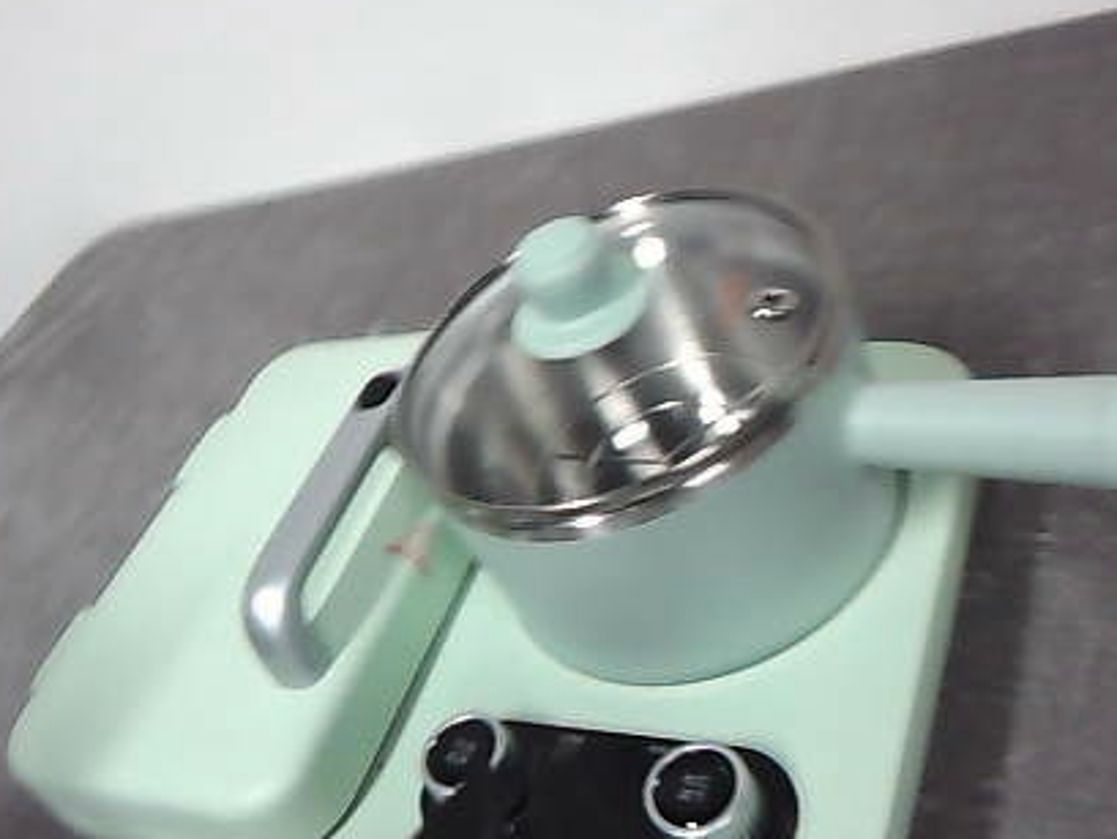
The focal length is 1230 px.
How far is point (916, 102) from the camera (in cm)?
69.1
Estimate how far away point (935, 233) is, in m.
0.607
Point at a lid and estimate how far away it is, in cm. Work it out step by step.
Location: (632, 359)
Opposite edges: (425, 475), (823, 236)
Apparent size = sqrt((823 - 425)**2 + (475 - 236)**2) = 464 px
Actual size ~ 14.9 cm
Depth = focal length * actual size / apparent size = 1230 * 14.9 / 464 = 39.5 cm
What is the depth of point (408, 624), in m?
0.470
